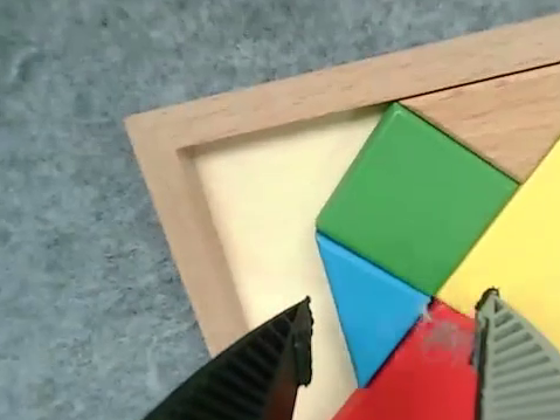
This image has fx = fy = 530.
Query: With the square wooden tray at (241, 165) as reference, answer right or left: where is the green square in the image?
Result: right
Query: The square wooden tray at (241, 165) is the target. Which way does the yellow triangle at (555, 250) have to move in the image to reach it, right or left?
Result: left
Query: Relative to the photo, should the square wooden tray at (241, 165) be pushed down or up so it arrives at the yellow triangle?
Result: down
